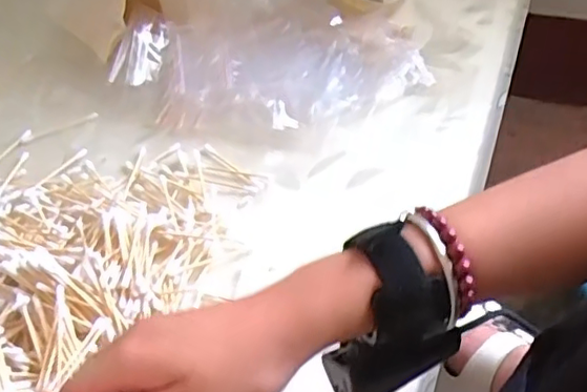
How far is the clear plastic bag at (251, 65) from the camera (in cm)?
55.4
